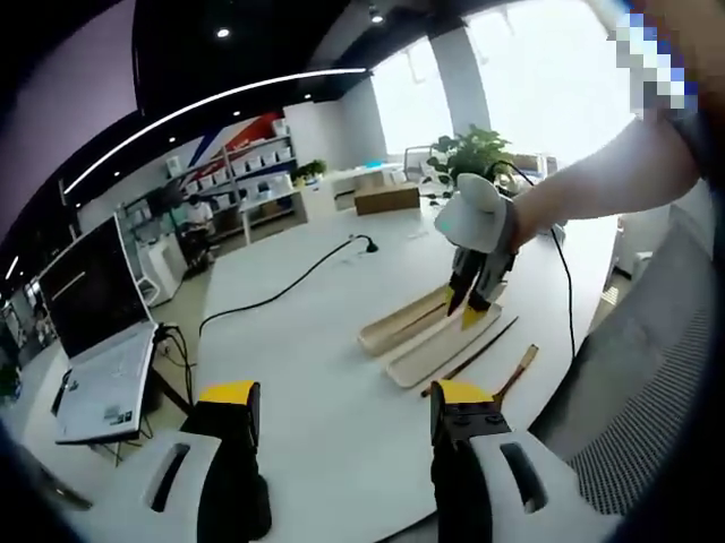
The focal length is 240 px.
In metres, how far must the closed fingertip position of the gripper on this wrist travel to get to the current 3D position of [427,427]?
0.207

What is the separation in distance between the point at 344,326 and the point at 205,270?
12.883 feet

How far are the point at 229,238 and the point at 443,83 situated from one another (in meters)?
4.962

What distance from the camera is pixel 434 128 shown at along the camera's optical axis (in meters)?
2.933

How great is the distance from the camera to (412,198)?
101.7cm

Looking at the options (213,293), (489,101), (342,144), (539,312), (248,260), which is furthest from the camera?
(342,144)

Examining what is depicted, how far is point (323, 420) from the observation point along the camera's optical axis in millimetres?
284

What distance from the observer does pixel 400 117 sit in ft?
11.272

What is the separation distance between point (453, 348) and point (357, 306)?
22.3 centimetres

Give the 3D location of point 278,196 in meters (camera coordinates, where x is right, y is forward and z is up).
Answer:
(-1.002, 2.971, 1.041)

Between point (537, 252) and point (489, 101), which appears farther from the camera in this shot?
point (489, 101)

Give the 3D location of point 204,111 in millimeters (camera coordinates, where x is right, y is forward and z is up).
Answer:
(-3256, 3568, 3569)

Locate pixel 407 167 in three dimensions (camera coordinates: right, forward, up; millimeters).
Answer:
(710, 2887, 1402)

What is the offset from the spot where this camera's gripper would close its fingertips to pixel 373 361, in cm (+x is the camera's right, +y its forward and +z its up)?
(3.4, 23.8, -8.8)

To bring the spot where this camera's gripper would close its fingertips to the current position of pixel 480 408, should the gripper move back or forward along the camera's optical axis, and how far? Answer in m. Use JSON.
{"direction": "back", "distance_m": 0.049}

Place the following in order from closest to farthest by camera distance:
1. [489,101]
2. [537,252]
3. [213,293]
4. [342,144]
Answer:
[537,252]
[213,293]
[489,101]
[342,144]

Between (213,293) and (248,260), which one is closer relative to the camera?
(213,293)

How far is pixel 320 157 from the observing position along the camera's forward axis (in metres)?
5.207

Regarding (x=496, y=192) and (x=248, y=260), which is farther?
(x=248, y=260)

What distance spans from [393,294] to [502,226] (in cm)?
32.0

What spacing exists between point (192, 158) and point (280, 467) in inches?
247.64

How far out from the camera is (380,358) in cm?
36.6

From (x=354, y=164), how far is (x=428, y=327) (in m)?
5.724

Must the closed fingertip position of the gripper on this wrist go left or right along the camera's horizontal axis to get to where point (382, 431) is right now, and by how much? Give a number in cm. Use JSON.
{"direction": "right", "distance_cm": 3.9}

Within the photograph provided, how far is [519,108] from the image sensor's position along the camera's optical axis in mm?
1579

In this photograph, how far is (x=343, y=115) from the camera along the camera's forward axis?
5019 mm

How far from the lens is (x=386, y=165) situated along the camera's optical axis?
127.61 inches
